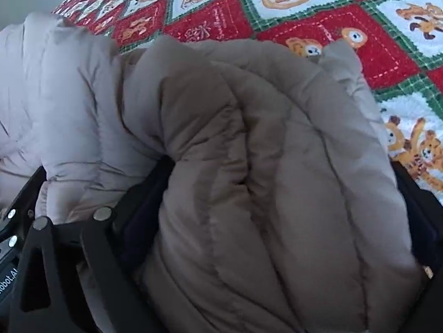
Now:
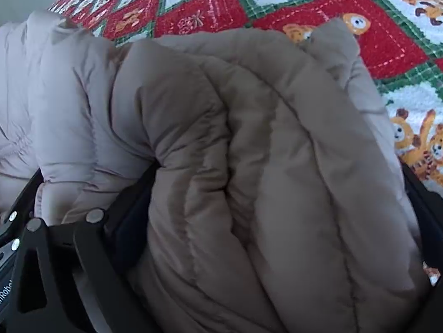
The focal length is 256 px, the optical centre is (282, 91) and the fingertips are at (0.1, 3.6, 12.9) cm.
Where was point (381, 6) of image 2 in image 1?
[377, 21]
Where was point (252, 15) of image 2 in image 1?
[257, 28]
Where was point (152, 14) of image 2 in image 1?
[159, 23]
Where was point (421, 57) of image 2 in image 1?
[414, 69]
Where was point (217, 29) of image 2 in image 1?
[223, 39]
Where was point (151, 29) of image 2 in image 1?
[159, 37]
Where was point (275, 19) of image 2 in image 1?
[278, 32]
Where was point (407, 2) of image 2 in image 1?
[402, 17]
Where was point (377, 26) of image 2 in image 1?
[373, 40]
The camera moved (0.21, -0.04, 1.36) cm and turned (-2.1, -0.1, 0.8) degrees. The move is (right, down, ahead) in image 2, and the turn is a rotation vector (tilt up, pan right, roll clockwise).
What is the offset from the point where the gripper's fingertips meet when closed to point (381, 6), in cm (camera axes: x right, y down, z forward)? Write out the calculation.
Same point in image 1: (377, 21)
Lens distortion: too large to triangulate
Depth ≈ 18.2 cm
Right of the camera ≈ 7.8 cm
Down from the camera ≈ -6.6 cm
From the fingertips = (right, down, depth) − fingertips = (7.8, -6.6, 18.2) − (0.1, 3.6, 12.9) = (7.7, -10.2, 5.3) cm
Would closing now pinch that exact spot? no
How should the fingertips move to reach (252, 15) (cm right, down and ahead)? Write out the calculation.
Same point in image 1: (257, 28)
Lens distortion: small
Corrected for the turn = (257, 28) rotated by (2.1, 0.1, -0.8) degrees = (256, 18)
Parallax in x = 256 − 252 = 4 px, too small to triangulate
Depth ≈ 20.7 cm
Right of the camera ≈ -2.5 cm
Down from the camera ≈ -6.4 cm
From the fingertips = (right, down, depth) − fingertips = (-2.5, -6.4, 20.7) − (0.1, 3.6, 12.9) = (-2.6, -10.0, 7.8) cm
Would closing now pinch that exact spot? no
